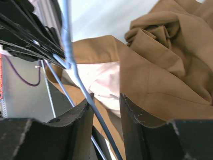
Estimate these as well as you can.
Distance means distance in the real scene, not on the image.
How far is it from point (178, 30) over to point (20, 97)? Use a full sentence.
Point (178, 30) and point (20, 97) are 25.4in apart.
Figure out whether point (20, 97) or point (178, 30) is nearer the camera. Use a full sentence.
Point (178, 30) and point (20, 97) differ in depth, and the closer of them is point (178, 30).
Using depth, how far is point (20, 84) from point (146, 12)? Use a full sentence.
Point (20, 84) and point (146, 12) sit about 23.4in from each other.
I need to know which of point (171, 60) and point (20, 84) is farther from the camera. Use a full sentence.
Measured from the camera, the farther of point (171, 60) and point (20, 84) is point (20, 84).
Need depth of point (196, 5) from the camera. Use a full sentence.
The picture puts point (196, 5) at a depth of 10.0in.
quick q: point (146, 12) under 30in from the cam?
Yes.
